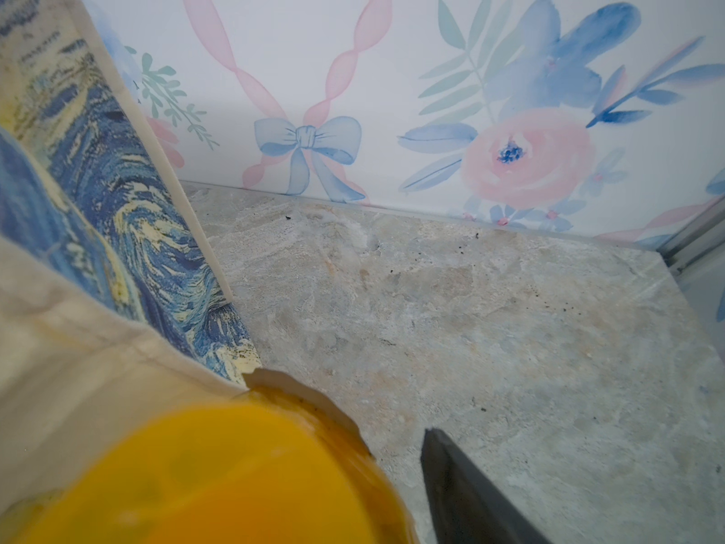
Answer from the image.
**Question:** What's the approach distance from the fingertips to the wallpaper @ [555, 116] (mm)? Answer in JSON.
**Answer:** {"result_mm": 305}

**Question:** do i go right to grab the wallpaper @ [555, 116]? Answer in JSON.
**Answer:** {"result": true}

